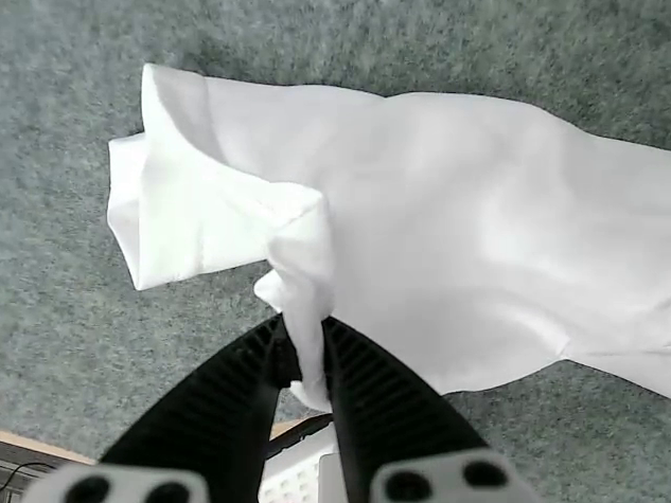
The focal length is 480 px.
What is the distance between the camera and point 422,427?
0.297 feet

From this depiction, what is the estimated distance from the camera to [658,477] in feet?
0.909

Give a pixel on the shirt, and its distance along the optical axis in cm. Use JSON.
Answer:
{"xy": [443, 210], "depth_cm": 18.5}

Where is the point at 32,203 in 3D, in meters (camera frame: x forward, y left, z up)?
(0.193, 0.123, 0.019)

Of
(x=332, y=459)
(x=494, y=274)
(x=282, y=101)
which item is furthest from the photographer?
(x=332, y=459)

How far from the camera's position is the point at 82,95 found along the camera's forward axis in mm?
175

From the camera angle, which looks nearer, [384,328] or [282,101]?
[282,101]

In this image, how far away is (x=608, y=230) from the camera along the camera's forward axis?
0.610 ft

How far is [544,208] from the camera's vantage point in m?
0.183

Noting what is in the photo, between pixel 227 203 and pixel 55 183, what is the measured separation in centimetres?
7.4

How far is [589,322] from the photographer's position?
0.203 meters

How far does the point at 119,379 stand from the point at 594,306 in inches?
8.51

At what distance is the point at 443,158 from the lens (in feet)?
0.575

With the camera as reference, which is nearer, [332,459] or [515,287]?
[515,287]

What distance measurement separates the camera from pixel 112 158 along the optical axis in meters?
0.181

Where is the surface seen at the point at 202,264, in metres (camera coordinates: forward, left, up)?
(0.187, 0.052, -0.005)

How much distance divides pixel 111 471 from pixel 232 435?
2.2 cm

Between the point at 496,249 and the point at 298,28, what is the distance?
111mm
